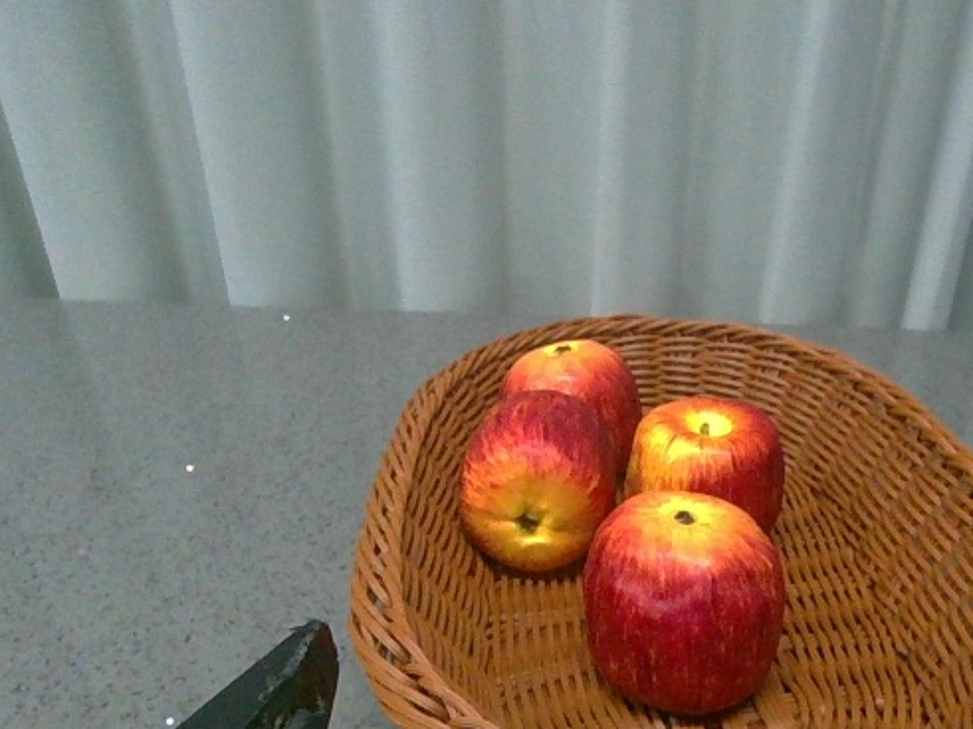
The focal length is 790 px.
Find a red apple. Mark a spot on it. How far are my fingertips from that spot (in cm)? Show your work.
Where the fingertips would meet: at (653, 633), depth ≈ 10.2 cm
Red apple: at (684, 575), depth ≈ 24.5 cm
Forward = object depth - fingertip depth = 24.5 - 10.2 = 14.3 cm
Right of the fingertips ≈ 2.2 cm
Down from the fingertips ≈ 1.2 cm
Total distance = √(forward² + right² + down²) = √(14.3² + 2.2² + 1.2²) = 14.5 cm
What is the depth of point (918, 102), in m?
0.588
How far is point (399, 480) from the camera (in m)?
0.292
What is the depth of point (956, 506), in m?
0.308
